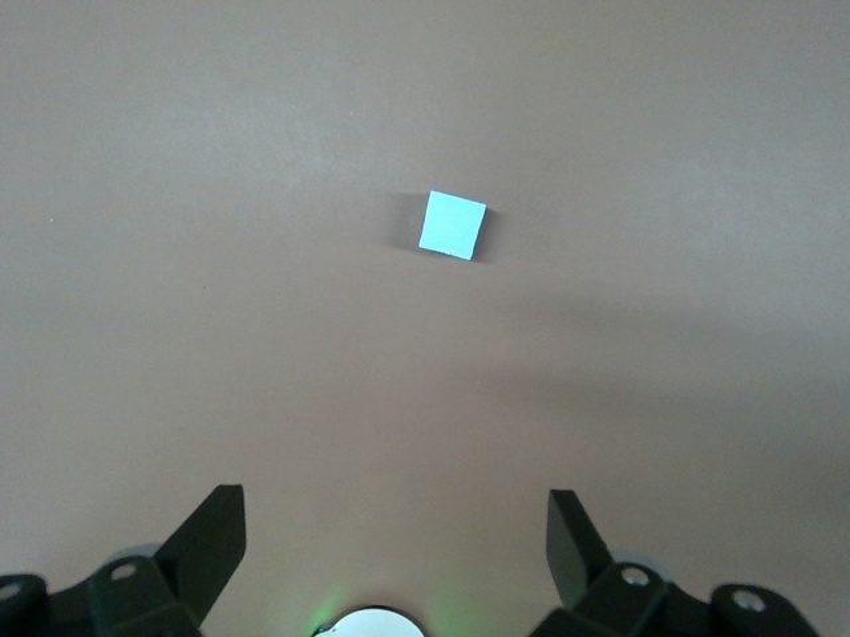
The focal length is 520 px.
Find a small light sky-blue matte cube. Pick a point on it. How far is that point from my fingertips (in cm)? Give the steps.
Where the fingertips would meet: at (396, 518), depth ~ 16.4 cm
Small light sky-blue matte cube: at (453, 218), depth ~ 53.2 cm
Forward = object depth - fingertip depth = 53.2 - 16.4 = 36.8 cm
Right of the fingertips ~ 3.6 cm
Down from the fingertips ~ -17.2 cm
Distance = sqrt(forward**2 + right**2 + down**2) = sqrt(36.8**2 + 3.6**2 + (-17.2)**2) = 40.8 cm
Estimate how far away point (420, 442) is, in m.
0.649
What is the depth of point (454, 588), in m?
0.687
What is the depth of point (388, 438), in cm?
65.0
